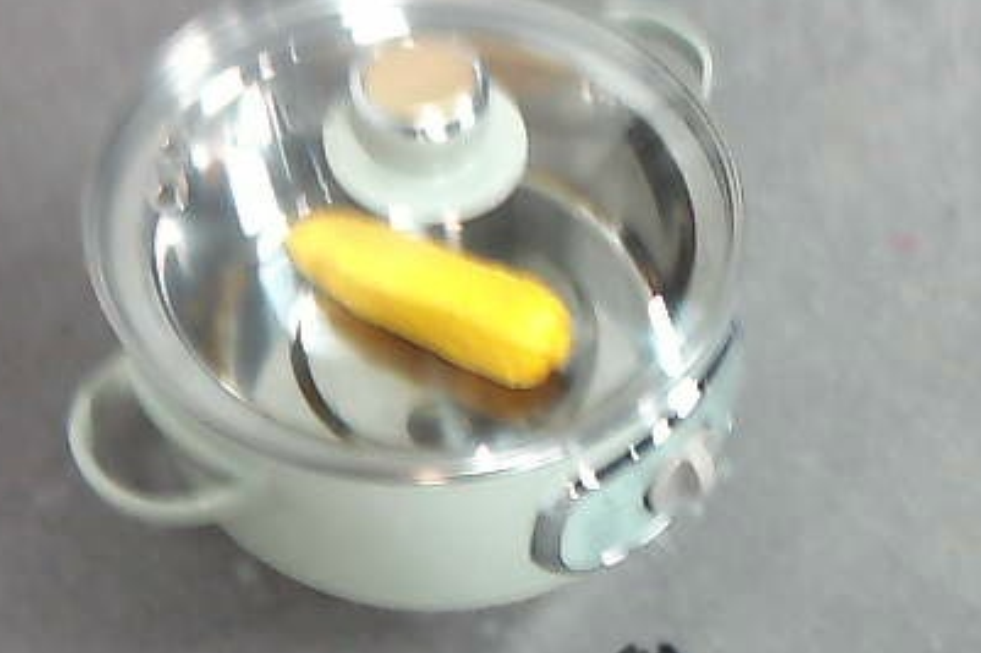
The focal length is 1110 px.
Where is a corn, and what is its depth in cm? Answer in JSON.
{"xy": [495, 321], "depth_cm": 45.5}
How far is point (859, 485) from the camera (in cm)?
53.3
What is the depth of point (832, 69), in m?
0.664
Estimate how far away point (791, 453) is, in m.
0.538
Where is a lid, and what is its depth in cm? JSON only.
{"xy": [495, 121], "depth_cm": 39.3}
